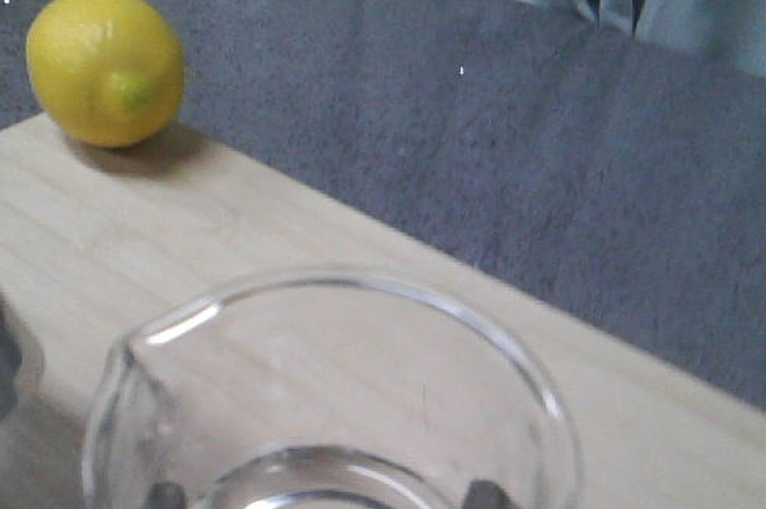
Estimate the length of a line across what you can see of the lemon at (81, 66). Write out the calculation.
Physical span ≈ 6.4 cm
Edges: (27, 66), (183, 66)
Span in pixels = 183 − 27 = 156 px
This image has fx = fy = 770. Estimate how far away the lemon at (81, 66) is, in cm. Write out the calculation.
Depth = focal length × physical span / span in pixels = 770 × 6.4 / 156 = 31.6 cm
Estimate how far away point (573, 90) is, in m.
0.484
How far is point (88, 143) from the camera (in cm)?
34.2
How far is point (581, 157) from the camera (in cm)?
42.4
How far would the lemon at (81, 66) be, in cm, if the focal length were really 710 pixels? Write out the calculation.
Depth = focal length × physical span / span in pixels = 710 × 6.4 / 156 = 29.1 cm
